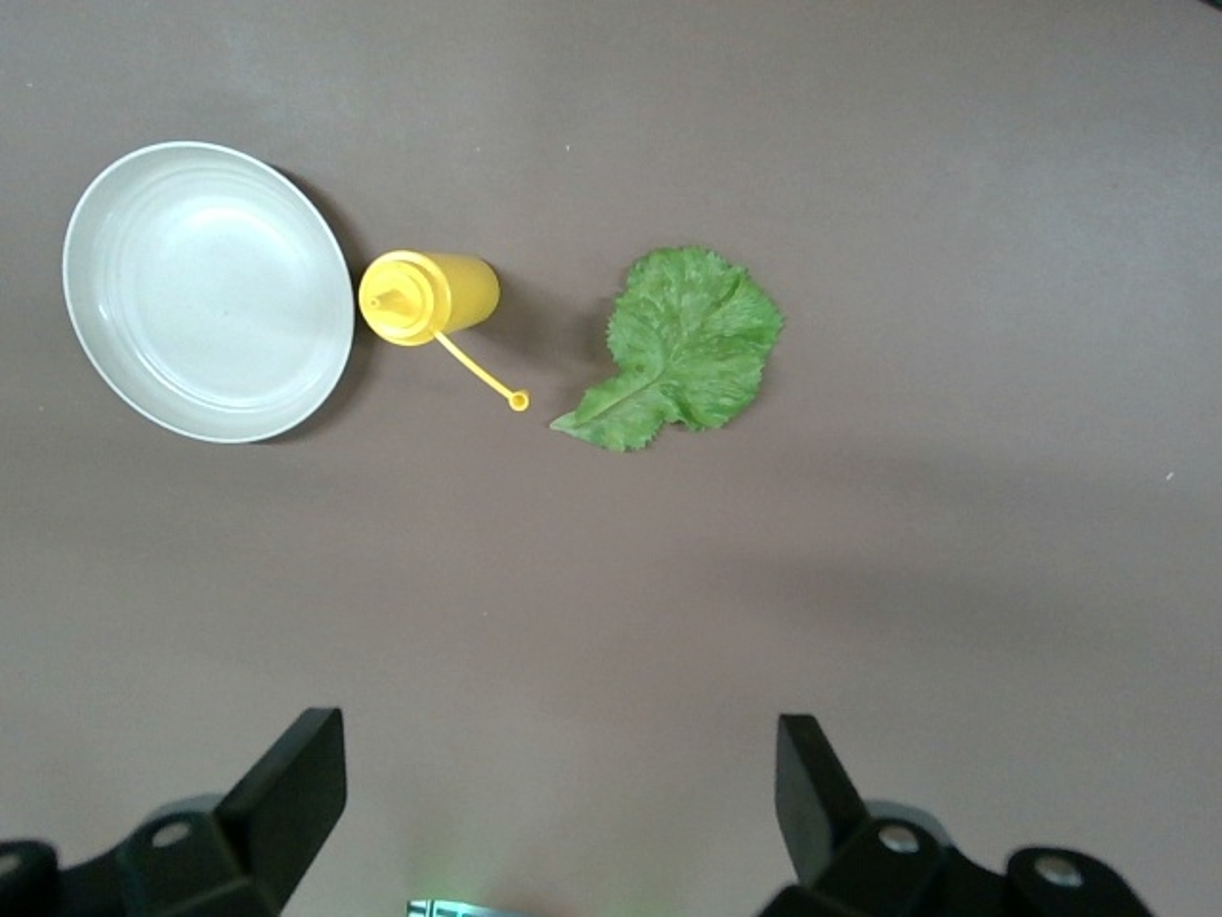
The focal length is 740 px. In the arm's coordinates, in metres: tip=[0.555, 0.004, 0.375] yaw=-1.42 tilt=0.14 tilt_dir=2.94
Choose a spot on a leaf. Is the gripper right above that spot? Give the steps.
Leaf: at (694, 325)
Spot straight below the gripper: (619, 419)
Offset right in the image ≈ 0.051 m
Offset up in the image ≈ 0.064 m
Image right, in the arm's axes = (cos(yaw), sin(yaw)) = (cos(-1.42), sin(-1.42)) = (0.150, -0.989)
Image up, in the arm's axes = (-sin(yaw), cos(yaw)) = (0.989, 0.150)
Move = offset right * image right + offset up * image up = 0.051 * (0.150, -0.989) + 0.064 * (0.989, 0.150) = (0.071, -0.041) m
Goal = tip + move = (0.555, 0.004) + (0.071, -0.041) = (0.626, -0.037) m
Length of the move = sqrt(0.071^2 + (-0.041)^2) = 0.082 m
Lined up (within 0.02 m)? 0.082 >= 0.02, so no
